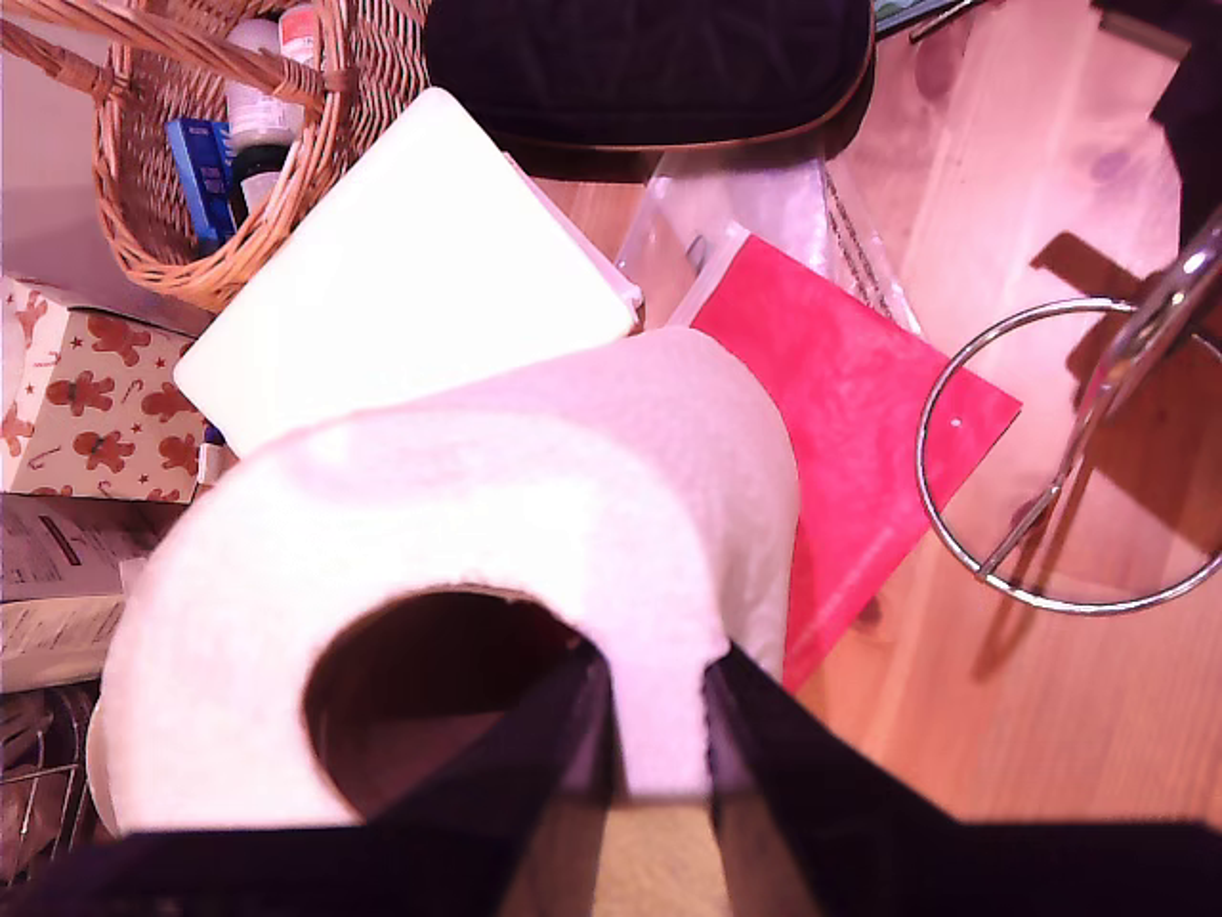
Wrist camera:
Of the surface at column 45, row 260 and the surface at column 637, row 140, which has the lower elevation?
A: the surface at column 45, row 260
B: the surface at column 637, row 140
B
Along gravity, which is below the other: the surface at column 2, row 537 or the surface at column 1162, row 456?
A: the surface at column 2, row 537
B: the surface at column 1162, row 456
B
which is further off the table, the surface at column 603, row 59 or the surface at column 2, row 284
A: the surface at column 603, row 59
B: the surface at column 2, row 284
B
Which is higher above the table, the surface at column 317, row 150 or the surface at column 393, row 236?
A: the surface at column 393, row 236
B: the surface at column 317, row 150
B
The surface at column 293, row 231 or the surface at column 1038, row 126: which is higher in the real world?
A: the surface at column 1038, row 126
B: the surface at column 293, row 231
B
